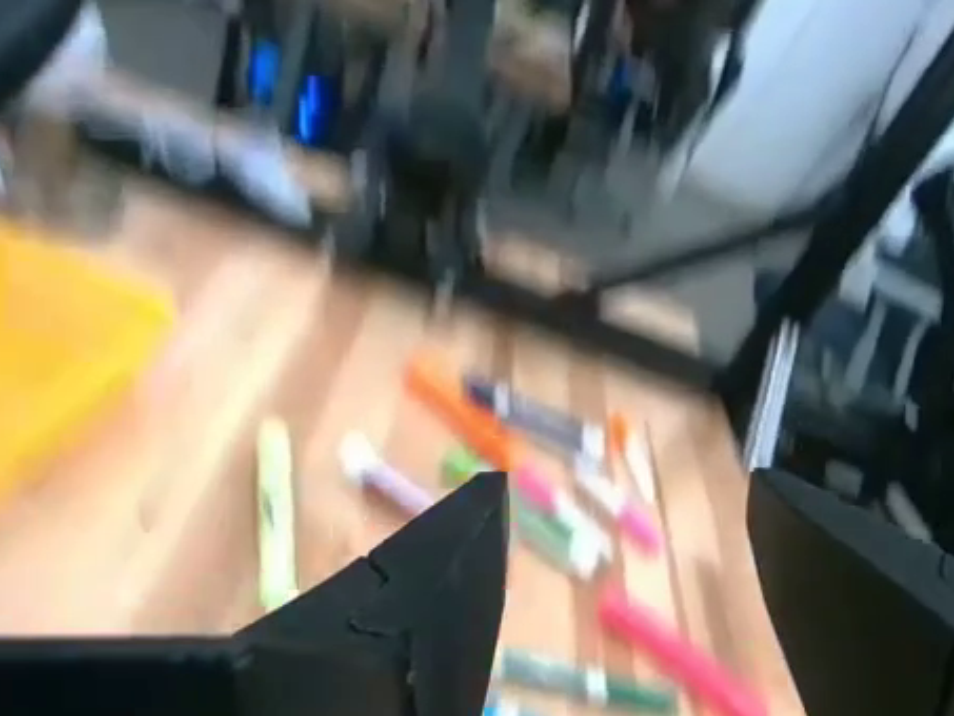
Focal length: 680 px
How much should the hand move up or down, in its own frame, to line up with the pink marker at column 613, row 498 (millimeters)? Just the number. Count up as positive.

-196

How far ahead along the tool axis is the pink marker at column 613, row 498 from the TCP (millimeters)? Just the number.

352

